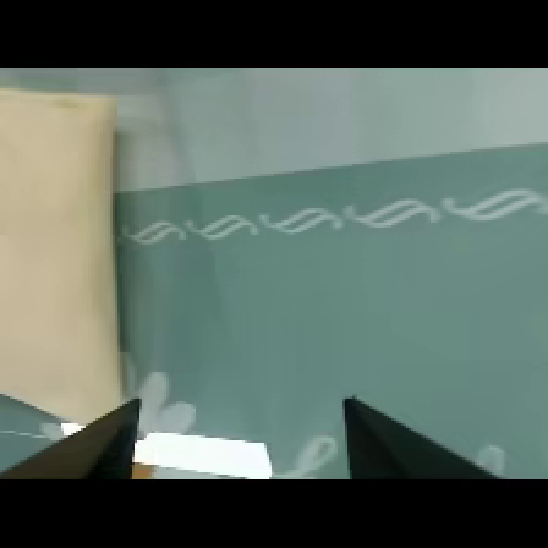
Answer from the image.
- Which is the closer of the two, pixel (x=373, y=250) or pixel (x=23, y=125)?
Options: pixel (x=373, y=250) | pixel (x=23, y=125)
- pixel (x=373, y=250)
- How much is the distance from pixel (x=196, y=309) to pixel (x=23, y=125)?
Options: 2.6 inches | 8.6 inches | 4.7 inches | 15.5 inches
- 4.7 inches
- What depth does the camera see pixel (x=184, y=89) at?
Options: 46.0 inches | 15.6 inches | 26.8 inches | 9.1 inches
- 9.1 inches
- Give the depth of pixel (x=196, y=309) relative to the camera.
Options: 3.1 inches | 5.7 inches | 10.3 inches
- 10.3 inches
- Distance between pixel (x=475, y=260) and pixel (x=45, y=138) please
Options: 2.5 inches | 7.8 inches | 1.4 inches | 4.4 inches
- 7.8 inches
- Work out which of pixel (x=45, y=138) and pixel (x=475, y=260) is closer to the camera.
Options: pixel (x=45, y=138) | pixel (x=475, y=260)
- pixel (x=475, y=260)
